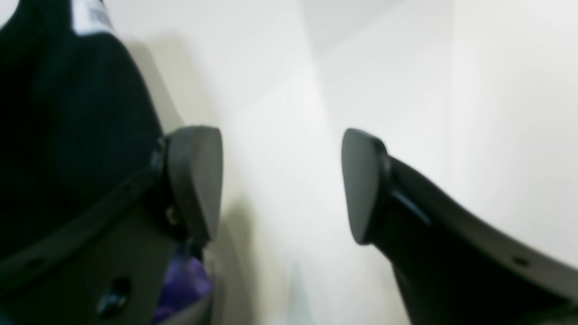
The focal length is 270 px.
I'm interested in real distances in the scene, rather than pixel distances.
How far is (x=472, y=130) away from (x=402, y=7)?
0.417 ft

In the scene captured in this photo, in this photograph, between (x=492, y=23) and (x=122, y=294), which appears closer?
(x=122, y=294)

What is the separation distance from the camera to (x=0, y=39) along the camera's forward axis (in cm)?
21.2

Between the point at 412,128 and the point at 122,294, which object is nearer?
the point at 122,294

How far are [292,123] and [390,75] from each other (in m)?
0.093

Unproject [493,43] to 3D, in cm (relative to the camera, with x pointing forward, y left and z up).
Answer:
(24.5, -17.9, 10.4)

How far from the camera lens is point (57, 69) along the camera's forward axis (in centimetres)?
20.8

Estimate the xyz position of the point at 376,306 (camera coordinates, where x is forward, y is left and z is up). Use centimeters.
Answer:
(18.1, -5.8, -9.5)

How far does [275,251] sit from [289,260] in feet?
0.038

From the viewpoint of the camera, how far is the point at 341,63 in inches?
9.19

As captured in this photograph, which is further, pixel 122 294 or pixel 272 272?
pixel 272 272

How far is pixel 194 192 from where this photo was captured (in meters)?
0.082

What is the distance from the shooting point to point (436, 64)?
0.236 m

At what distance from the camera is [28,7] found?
0.218 meters

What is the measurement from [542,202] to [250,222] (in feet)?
0.712

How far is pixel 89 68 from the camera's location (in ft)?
0.676

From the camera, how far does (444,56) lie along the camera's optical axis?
0.239 m

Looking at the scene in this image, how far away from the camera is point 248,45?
23.5 centimetres

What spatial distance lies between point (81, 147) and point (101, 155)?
21mm

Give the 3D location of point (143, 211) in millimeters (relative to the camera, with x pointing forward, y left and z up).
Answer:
(73, 40, -13)

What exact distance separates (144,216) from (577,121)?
1.043 ft
